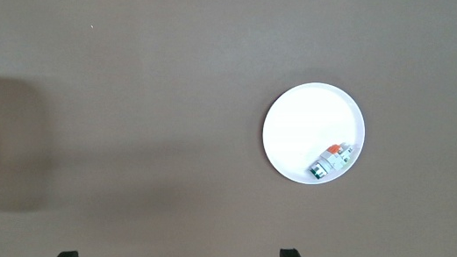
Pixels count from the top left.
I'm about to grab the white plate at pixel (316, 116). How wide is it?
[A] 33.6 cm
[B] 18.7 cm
[B]
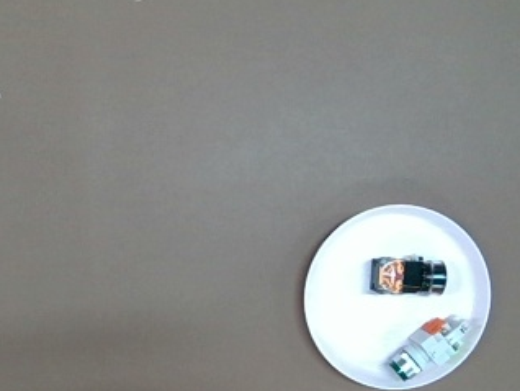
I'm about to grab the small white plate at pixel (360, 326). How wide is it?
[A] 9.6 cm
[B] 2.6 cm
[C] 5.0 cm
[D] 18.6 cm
[D]
